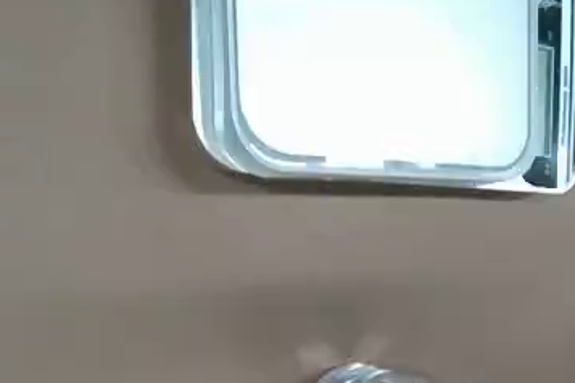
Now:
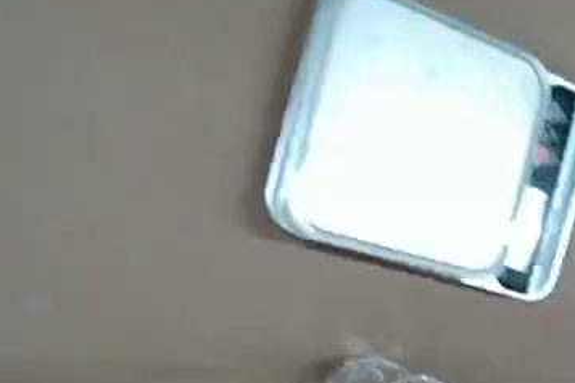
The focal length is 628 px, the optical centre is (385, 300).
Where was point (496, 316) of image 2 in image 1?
[515, 224]
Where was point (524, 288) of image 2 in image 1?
[551, 180]
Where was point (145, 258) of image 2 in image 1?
[27, 267]
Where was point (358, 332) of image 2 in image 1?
[362, 291]
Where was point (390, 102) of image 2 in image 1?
out of view
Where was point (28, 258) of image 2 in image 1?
out of view
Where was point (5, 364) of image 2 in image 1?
out of view
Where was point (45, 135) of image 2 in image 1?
out of view
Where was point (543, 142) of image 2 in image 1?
out of view
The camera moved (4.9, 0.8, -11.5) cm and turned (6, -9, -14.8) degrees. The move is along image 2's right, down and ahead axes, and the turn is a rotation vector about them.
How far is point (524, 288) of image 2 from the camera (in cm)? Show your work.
Same point in image 1: (551, 180)
Lens distortion: small
With the camera's turn undone = (551, 180) rotated by (-6, 9, 14.8) degrees = (677, 303)
Shift in x = 677 − 524 = 153 px
Pixels from centre = 677 − 385 = 292 px
Depth = (focal length × move right − pixels from centre × move ahead) ÷ shift = (628 × 4.9 − 292 × (-11.5)) ÷ 153 = (3077.2 − (-3358)) ÷ 153 = 6435.2 ÷ 153 = 42.1 cm
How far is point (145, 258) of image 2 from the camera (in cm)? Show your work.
Same point in image 1: (27, 267)
Lens distortion: small
With the camera's turn undone = (27, 267) rotated by (-6, 9, 14.8) degrees = (159, 261)
Shift in x = 159 − 145 = 14 px
Pixels from centre = 159 − 385 = -226 px
Depth = (focal length × move right − pixels from centre × move ahead) ÷ shift = (628 × 4.9 − (-226) × (-11.5)) ÷ 14 = (3077.2 − 2599) ÷ 14 = 478.2 ÷ 14 = 34.2 cm
